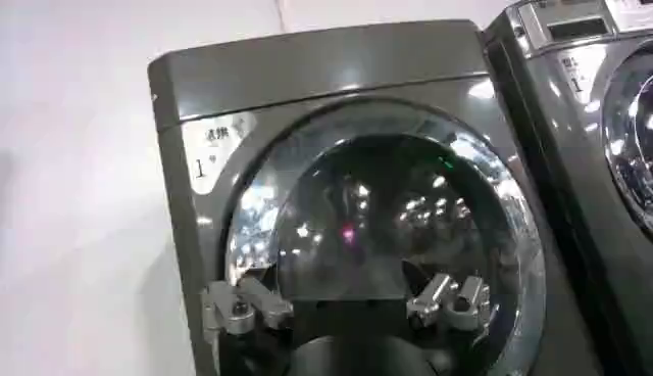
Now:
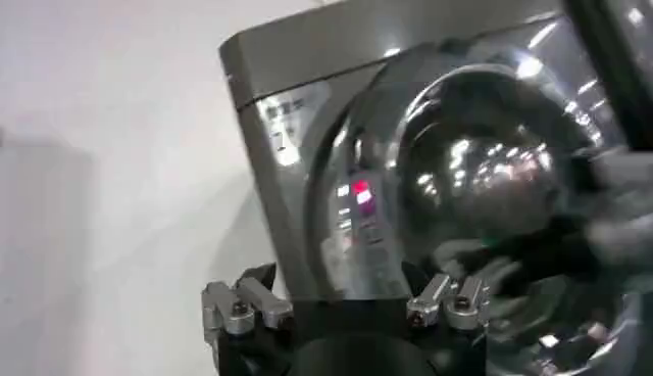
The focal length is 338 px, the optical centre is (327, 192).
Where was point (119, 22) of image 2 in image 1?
[68, 22]
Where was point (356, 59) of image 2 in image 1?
[289, 93]
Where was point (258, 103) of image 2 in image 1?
[181, 127]
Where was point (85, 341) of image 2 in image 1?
out of view
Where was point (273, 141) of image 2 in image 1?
[193, 167]
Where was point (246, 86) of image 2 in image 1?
[171, 108]
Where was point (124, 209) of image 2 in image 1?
[46, 220]
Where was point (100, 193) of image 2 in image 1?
[19, 200]
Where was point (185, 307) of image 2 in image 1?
[101, 331]
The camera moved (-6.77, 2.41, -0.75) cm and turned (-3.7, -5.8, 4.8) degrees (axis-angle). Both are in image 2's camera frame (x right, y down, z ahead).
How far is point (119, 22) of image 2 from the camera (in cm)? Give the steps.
Same point in image 1: (68, 22)
Lens distortion: small
With the camera's turn undone = (68, 22) rotated by (3.7, 5.8, -4.8) degrees = (98, 27)
Shift in x = 98 - 119 = -21 px
Pixels from centre = 98 - 327 = -229 px
Depth = (focal length * move right - pixels from centre * move ahead) / shift = (338 * (-6.77) - (-229) * (-0.75)) / (-21) = (-2288.26 - 171.75) / (-21) = -2460.01 / (-21) = 117.1 cm
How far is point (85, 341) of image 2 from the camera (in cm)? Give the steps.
Same point in image 1: out of view, so can't triangulate
Depth by eye ~ 101.1 cm
